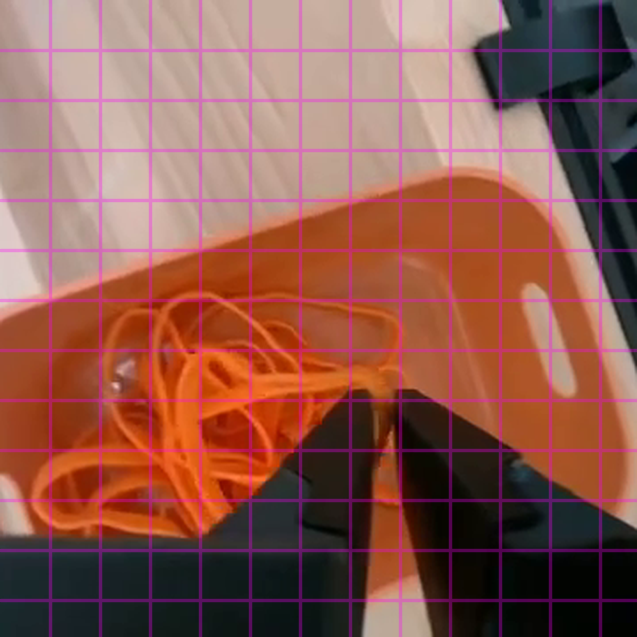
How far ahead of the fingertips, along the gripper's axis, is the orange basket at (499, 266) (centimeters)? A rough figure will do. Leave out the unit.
6
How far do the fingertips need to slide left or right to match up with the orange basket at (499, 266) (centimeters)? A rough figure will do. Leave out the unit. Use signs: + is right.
+4
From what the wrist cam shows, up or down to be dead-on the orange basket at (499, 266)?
up
